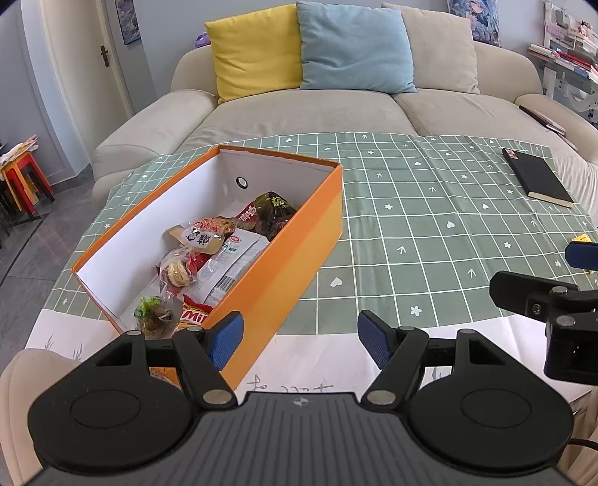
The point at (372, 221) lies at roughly 42.1 cm from the camera.
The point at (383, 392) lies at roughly 6.2 cm from the camera.
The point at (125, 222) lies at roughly 30.8 cm from the camera.
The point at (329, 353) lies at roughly 28.5 cm from the camera.
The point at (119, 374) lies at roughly 6.0 cm from the camera.
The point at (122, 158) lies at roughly 71.2 cm from the camera.
